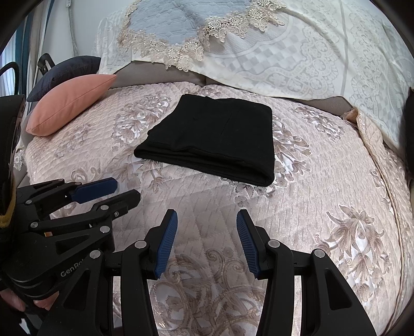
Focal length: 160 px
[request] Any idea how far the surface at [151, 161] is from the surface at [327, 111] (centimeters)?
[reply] Somewhere around 51.7 centimeters.
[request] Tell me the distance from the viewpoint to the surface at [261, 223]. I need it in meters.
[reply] Close to 0.162 meters.
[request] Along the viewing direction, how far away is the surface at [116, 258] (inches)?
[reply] 2.6 inches, roughly.
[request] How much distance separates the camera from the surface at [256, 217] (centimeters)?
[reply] Around 16.8 centimeters.
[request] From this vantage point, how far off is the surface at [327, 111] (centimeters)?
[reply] It's roughly 36.4 centimeters from the lens.
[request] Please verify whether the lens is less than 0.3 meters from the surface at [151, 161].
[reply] yes
